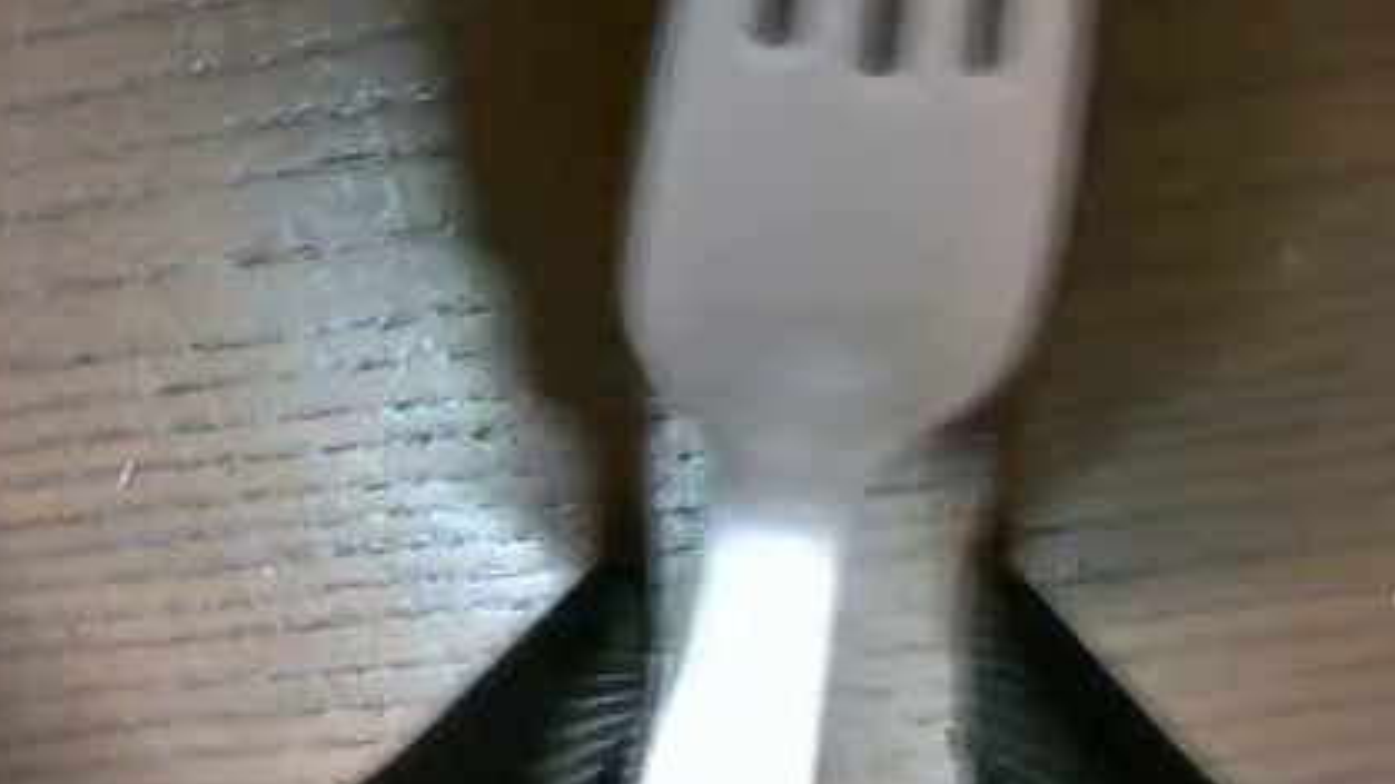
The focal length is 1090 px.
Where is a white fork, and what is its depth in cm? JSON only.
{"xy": [852, 188], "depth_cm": 7.5}
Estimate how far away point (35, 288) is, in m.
0.080
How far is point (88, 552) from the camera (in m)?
0.092
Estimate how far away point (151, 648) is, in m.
0.097
